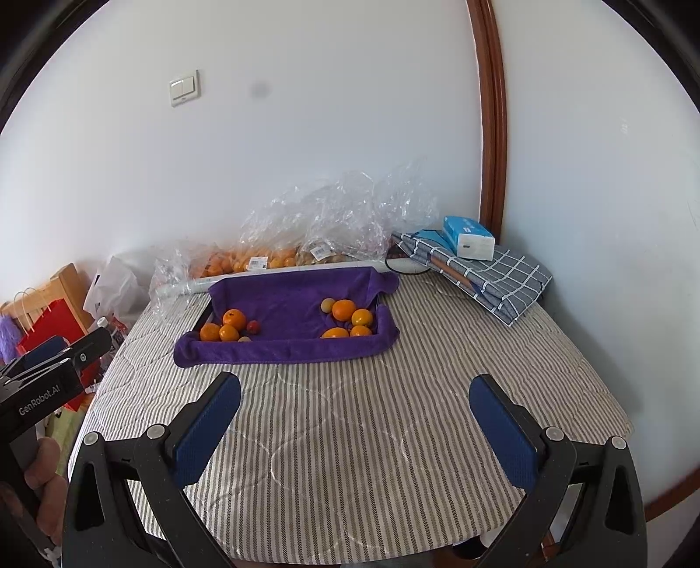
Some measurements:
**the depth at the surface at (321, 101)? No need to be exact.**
21 inches

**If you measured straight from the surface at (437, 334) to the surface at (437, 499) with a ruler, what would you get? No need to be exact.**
10 inches

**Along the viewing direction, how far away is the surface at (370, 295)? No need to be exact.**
19 inches

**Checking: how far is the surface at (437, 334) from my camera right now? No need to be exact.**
16 inches

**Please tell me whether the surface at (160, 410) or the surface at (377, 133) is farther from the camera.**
the surface at (377, 133)

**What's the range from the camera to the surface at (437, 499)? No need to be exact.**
8 inches

